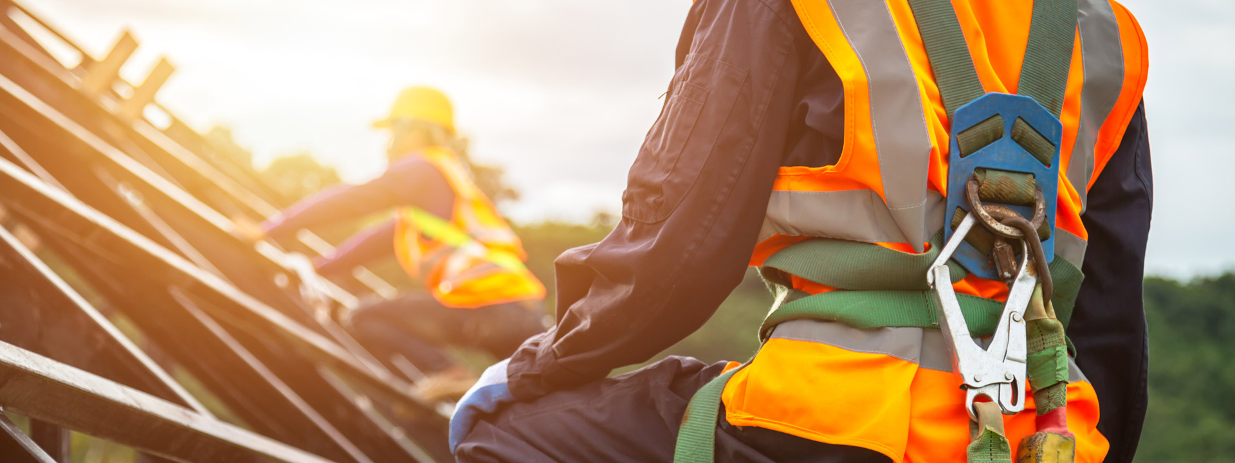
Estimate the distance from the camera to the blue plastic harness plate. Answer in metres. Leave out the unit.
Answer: 1.17
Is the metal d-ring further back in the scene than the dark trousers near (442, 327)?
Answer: No.
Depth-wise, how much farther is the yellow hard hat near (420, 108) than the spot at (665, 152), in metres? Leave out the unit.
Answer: 2.50
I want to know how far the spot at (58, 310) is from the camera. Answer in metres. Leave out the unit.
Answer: 1.83
